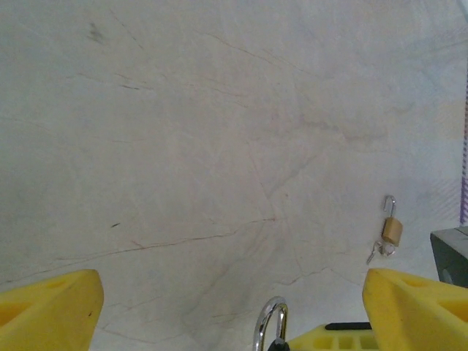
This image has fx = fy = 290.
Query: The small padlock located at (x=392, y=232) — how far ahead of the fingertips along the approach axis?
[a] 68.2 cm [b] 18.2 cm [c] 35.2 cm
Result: [b]
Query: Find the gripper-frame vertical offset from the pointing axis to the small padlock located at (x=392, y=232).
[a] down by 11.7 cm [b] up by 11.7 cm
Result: [a]
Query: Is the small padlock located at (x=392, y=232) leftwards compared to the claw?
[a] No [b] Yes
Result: [a]
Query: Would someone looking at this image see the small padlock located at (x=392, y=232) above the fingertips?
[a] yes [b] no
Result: [a]
